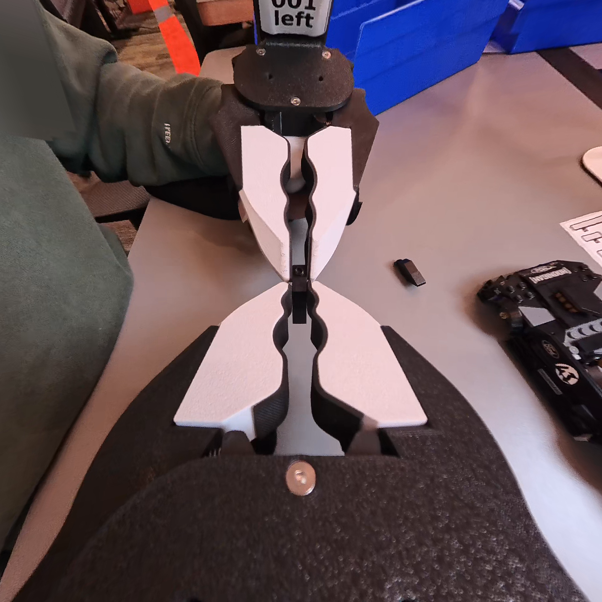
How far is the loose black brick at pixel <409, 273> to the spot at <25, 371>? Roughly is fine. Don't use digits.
twenty-eight centimetres
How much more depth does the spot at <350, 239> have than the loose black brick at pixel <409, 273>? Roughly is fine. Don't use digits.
four centimetres
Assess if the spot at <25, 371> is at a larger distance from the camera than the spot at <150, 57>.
no
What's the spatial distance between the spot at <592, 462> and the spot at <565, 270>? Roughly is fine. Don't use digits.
twelve centimetres
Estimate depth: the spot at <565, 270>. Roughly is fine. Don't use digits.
eighteen centimetres
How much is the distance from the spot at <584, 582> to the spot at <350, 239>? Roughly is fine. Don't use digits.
twenty-five centimetres
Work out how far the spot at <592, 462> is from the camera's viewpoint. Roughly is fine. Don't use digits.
fifteen centimetres
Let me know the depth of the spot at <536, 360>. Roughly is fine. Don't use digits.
seventeen centimetres
